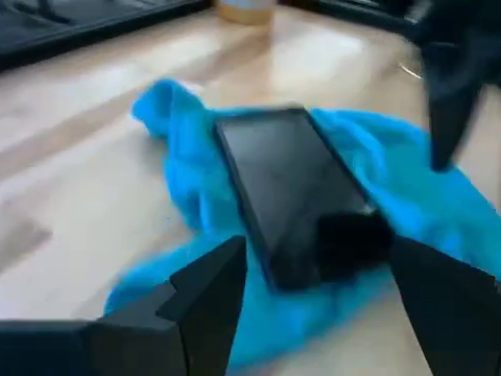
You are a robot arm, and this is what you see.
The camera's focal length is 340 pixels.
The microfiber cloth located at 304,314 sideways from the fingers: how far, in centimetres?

0.4 cm left

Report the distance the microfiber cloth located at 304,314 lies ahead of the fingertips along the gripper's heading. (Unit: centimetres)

3.3 cm

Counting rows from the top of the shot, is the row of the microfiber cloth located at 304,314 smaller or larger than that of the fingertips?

Larger

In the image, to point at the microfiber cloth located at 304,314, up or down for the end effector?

Down

